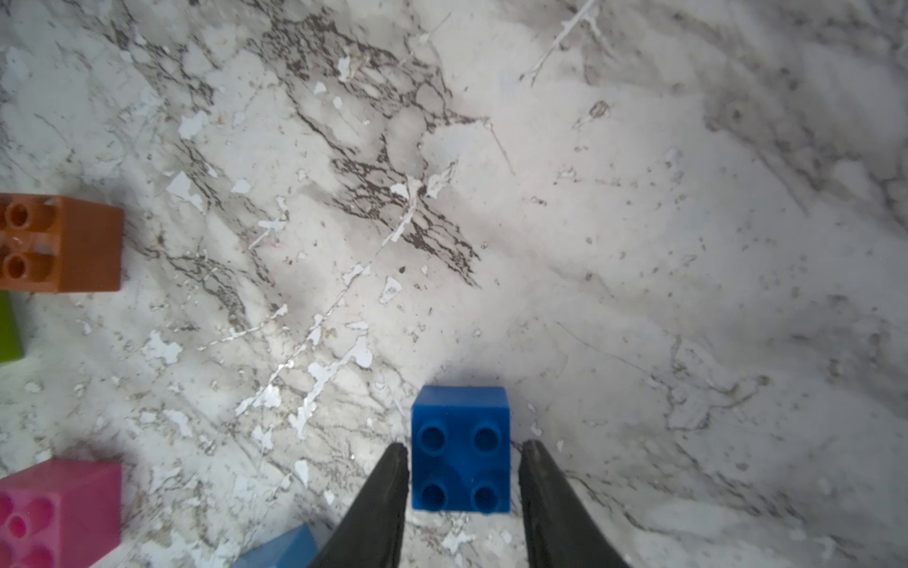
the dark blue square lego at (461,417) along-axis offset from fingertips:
0.006 m.
